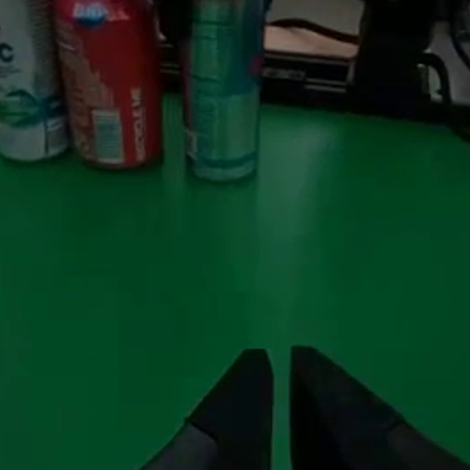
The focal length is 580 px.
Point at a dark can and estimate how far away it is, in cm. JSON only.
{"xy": [221, 75], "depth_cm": 34.7}
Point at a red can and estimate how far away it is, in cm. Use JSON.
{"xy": [105, 15], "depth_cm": 33.7}
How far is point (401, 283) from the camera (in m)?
0.33
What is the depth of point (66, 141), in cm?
41.6
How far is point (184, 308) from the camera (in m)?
0.31
